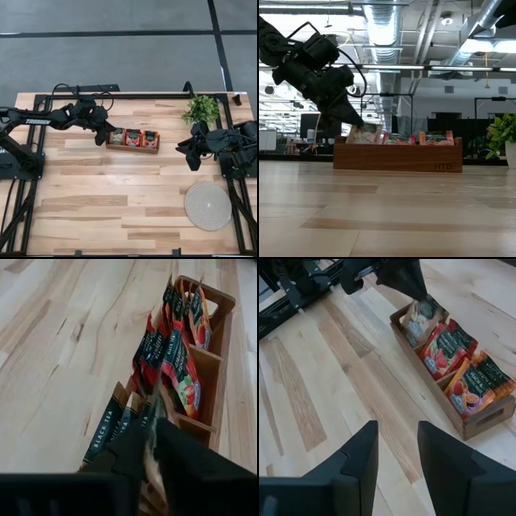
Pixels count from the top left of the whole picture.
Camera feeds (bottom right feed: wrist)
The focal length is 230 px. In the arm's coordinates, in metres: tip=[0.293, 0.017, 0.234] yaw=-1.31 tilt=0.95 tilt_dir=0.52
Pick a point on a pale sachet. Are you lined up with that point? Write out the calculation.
Pale sachet: pixel (420, 316)
Going straight down, the gripper lands at: (447, 493)
Error right in the image ≈ 0.003 m
Error up in the image ≈ 0.270 m
Image right, in the arm's axes = (cos(yaw), sin(yaw)) = (cos(-1.31), sin(-1.31)) = (0.258, -0.966)
Image up, in the arm's axes = (-sin(yaw), cos(yaw)) = (0.966, 0.258)
Move = error right × image right + error up × image up = 0.003 × (0.258, -0.966) + 0.270 × (0.966, 0.258) = (0.262, 0.067) m
Goal = tip + move = (0.293, 0.017) + (0.262, 0.067) = (0.555, 0.084) m
Distance to move = √(0.262² + 0.067²) = 0.270 m
Lined up (within 0.02 m)? 0.270 ≥ 0.02, so no
